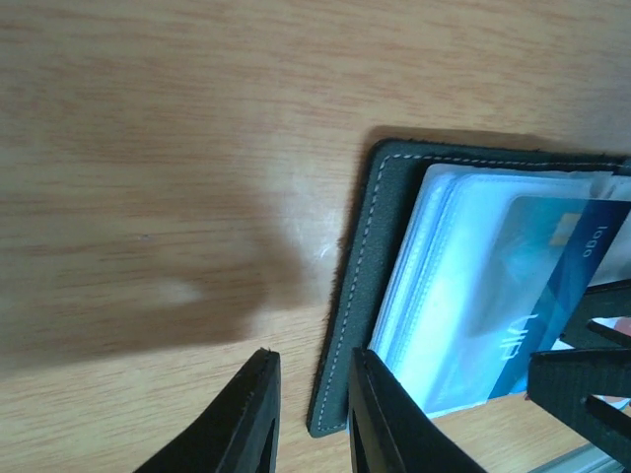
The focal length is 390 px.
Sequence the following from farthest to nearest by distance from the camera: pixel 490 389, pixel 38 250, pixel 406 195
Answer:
pixel 490 389 → pixel 406 195 → pixel 38 250

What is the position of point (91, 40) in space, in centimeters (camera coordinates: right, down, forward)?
(-3.5, -3.1, 6.1)

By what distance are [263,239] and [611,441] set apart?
0.352ft

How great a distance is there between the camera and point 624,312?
0.441 ft

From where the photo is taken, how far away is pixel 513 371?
147 mm

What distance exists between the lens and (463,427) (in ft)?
0.620

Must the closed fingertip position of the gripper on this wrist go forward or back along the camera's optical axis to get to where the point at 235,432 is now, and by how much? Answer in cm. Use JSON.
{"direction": "back", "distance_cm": 3.7}

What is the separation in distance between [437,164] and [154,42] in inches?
2.59

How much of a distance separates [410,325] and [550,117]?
2.85 inches

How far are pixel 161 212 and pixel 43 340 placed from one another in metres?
0.038

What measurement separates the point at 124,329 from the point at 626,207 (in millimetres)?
150

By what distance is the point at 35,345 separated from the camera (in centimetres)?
8.0

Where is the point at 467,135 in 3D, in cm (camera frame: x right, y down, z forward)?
(4.1, -2.6, 10.1)

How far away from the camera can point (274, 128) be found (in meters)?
0.079

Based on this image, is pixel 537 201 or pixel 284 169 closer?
pixel 284 169

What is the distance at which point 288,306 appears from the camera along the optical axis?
0.104 meters

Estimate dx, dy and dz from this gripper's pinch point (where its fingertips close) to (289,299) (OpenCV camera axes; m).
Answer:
(-0.007, -0.016, 0.008)

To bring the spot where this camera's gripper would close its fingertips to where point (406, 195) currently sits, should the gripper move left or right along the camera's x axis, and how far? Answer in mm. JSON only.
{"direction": "right", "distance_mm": 23}

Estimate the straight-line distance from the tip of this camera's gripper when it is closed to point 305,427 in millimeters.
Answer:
51

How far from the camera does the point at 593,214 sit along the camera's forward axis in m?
0.117

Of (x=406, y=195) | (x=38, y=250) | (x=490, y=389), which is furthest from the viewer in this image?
(x=490, y=389)

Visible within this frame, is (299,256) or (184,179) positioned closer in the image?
(184,179)

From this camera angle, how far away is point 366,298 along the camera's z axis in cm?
10.9

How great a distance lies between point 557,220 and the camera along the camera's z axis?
113 millimetres

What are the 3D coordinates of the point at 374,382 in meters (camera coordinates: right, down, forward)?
(0.012, 0.029, 0.074)

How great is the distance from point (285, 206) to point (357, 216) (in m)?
0.020
